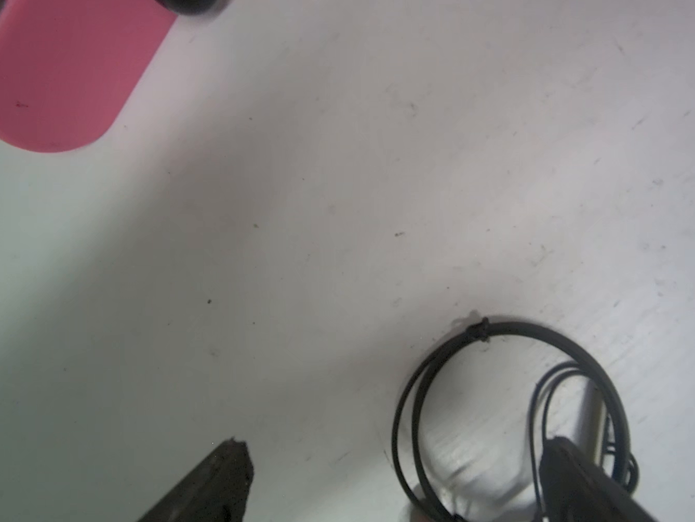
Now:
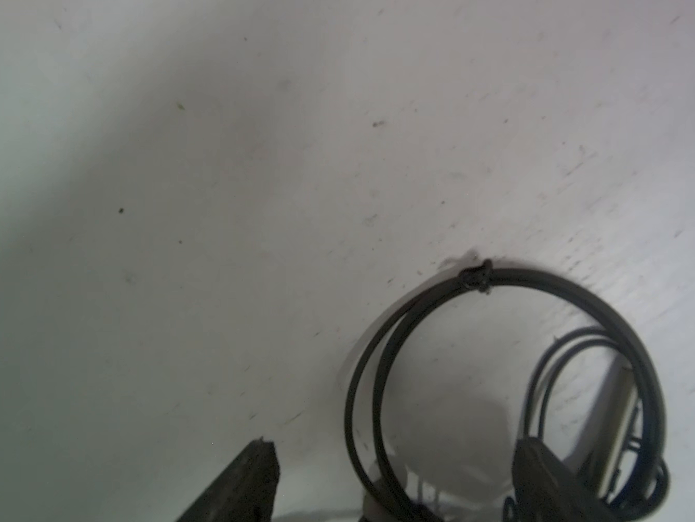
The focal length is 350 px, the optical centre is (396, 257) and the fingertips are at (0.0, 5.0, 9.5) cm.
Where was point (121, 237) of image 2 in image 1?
[208, 321]
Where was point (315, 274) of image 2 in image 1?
[358, 341]
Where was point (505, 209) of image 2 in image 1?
[493, 291]
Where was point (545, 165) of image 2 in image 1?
[518, 259]
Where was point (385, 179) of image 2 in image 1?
[405, 271]
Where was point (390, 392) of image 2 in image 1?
[424, 428]
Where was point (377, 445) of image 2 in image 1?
[419, 471]
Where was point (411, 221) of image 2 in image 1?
[426, 298]
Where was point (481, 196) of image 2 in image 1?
[475, 282]
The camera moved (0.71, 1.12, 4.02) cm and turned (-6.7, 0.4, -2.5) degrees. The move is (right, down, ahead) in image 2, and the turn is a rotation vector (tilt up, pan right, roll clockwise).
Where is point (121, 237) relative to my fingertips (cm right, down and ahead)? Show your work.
In image 1: (208, 321)
Lens distortion: small
With the camera's turn undone = (208, 321) rotated by (6.7, -0.4, 2.5) degrees = (206, 271)
Disparity in x = 206 - 121 = 85 px
Pixels from centre = 206 - 396 = -190 px
Depth = (focal length * move right - pixels from centre * move ahead) / disparity = (350 * 0.71 - (-190) * 4.02) / 85 = (248.5 - (-763.8)) / 85 = 1012.3 / 85 = 11.9 cm
Right of the camera = (x - centre x) * depth / focal length = (121 - 396) * 11.9 / 350 = -9.3 cm
Down from the camera = (y - centre y) * depth / focal length = (237 - 257) * 11.9 / 350 = -0.7 cm
Offset = (right, down, depth) - fingertips = (-9.3, -0.7, 11.9) - (0.0, 5.0, 9.5) = (-9.3, -5.7, 2.4) cm
Is that point where the fingertips would close? no
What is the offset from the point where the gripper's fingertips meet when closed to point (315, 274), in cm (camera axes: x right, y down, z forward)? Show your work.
In image 1: (358, 341)
Lens distortion: small
With the camera's turn undone = (358, 341) rotated by (6.7, -0.4, 2.5) degrees = (354, 297)
Disparity in x = 354 - 315 = 39 px
Pixels from centre = 354 - 396 = -42 px
Depth = (focal length * move right - pixels from centre * move ahead) / disparity = (350 * 0.71 - (-42) * 4.02) / 39 = (248.5 - (-168.84)) / 39 = 417.34 / 39 = 10.7 cm
Right of the camera = (x - centre x) * depth / focal length = (315 - 396) * 10.7 / 350 = -2.5 cm
Down from the camera = (y - centre y) * depth / focal length = (274 - 257) * 10.7 / 350 = 0.5 cm
Offset = (right, down, depth) - fingertips = (-2.5, 0.5, 10.7) - (0.0, 5.0, 9.5) = (-2.5, -4.5, 1.2) cm
Is that point where the fingertips would close? no
